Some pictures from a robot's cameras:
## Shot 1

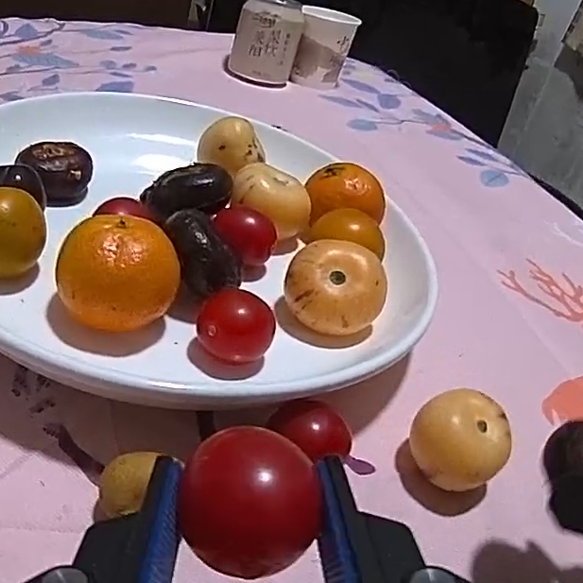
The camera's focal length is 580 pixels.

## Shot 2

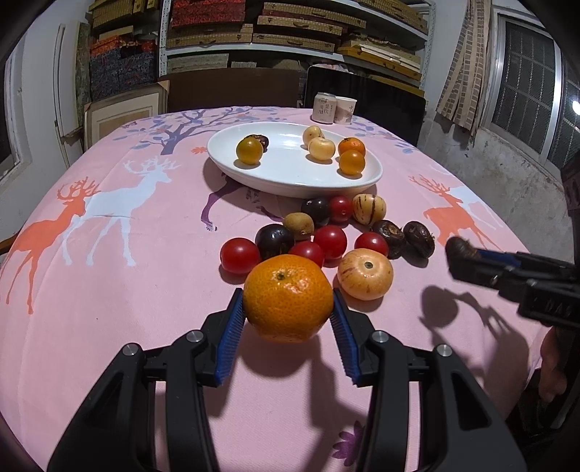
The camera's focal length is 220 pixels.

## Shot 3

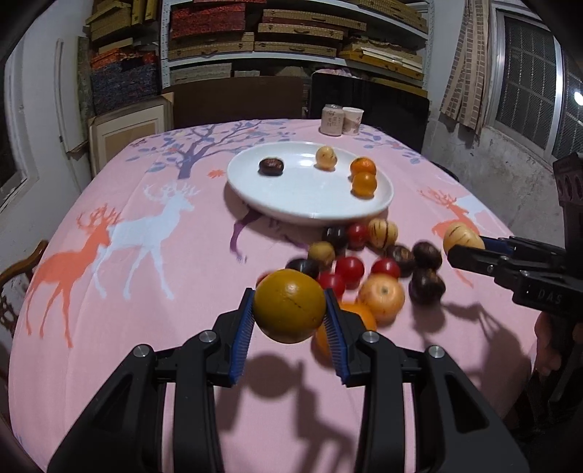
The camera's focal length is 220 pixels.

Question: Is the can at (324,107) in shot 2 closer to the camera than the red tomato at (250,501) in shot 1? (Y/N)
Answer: N

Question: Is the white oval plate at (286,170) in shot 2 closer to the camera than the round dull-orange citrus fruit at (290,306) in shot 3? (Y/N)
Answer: N

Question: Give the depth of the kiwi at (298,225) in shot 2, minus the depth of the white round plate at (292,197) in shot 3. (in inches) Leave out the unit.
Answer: -5.0

